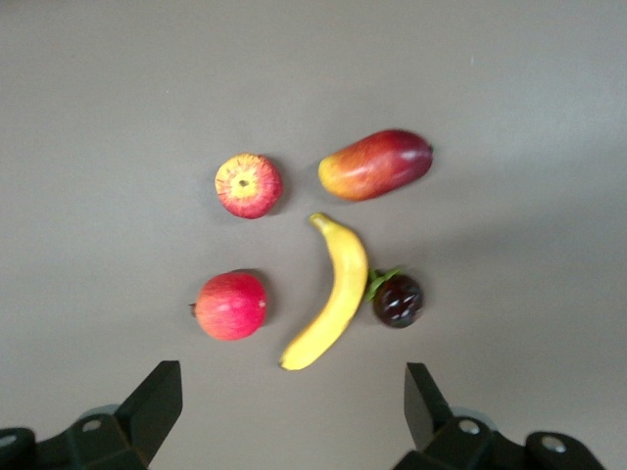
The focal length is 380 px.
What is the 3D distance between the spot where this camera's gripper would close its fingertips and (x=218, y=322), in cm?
26.1

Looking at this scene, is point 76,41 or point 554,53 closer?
point 554,53

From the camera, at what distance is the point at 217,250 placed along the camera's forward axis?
1.535 ft

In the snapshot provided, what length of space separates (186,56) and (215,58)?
1.33 inches

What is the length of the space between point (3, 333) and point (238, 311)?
0.35 m

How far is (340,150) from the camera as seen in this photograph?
442 mm

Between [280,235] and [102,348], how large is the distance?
0.925ft

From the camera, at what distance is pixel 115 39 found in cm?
44.0

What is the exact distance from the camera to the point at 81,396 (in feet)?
1.66

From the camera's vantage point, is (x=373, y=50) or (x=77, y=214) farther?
(x=77, y=214)

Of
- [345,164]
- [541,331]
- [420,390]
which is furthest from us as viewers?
[541,331]

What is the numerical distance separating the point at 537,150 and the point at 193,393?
20.34 inches

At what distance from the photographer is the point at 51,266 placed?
483mm

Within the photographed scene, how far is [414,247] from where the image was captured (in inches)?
17.80

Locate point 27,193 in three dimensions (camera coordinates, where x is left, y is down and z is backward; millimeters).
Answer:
(362, -58, -472)

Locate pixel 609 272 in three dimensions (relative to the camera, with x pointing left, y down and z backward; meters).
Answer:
(-0.344, 0.039, -0.441)

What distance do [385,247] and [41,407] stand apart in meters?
0.51

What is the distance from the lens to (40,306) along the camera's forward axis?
0.49m

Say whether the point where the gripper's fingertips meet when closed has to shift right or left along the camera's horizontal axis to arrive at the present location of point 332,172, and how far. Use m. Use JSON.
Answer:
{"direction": "right", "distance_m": 0.027}

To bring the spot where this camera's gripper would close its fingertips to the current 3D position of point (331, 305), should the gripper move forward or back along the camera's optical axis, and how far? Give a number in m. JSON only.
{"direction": "forward", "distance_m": 0.267}

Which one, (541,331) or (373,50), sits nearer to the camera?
(373,50)

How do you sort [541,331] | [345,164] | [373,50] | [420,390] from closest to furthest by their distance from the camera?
[420,390] → [345,164] → [373,50] → [541,331]

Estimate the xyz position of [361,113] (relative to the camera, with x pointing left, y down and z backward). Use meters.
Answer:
(-0.052, -0.145, -0.435)

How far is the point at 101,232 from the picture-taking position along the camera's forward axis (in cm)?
47.3

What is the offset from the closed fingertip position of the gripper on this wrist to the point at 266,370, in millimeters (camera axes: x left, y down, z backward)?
(53, 106, -321)

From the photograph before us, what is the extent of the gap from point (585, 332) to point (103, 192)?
2.005 feet

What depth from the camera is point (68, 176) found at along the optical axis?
1.529 ft
